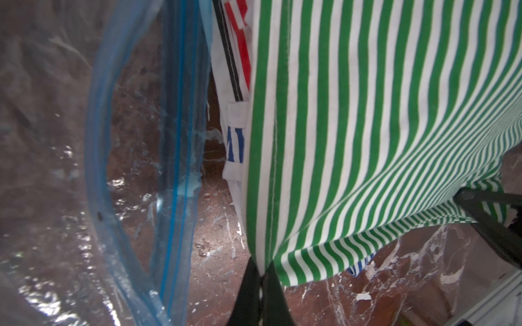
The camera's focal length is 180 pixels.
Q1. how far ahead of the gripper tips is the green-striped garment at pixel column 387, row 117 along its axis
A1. roughly 45 millimeters

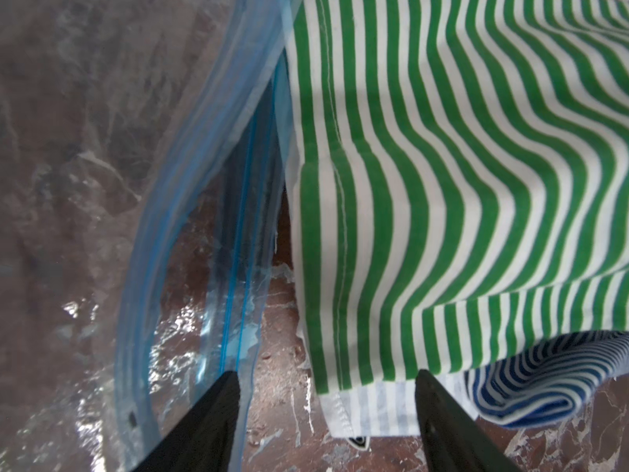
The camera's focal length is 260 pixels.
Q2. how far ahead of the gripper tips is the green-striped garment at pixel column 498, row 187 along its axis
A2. roughly 24 millimeters

